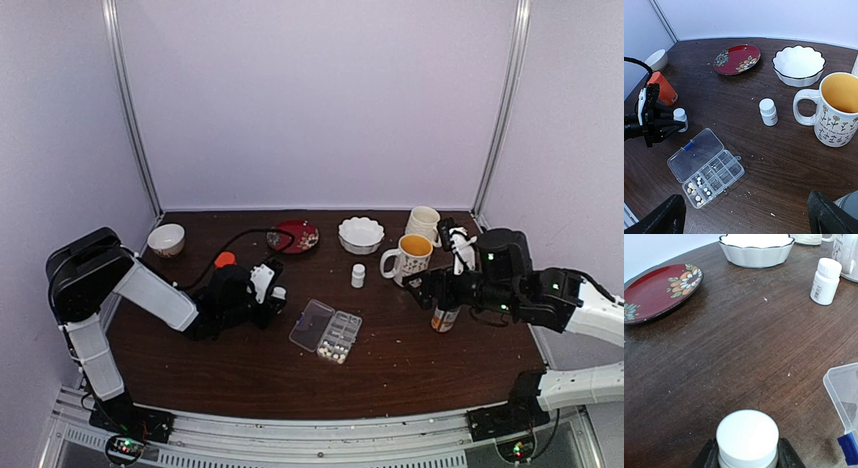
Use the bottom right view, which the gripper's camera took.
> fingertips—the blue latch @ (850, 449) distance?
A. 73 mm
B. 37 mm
A.
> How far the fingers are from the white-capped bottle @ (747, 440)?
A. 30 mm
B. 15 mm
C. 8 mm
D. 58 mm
A.
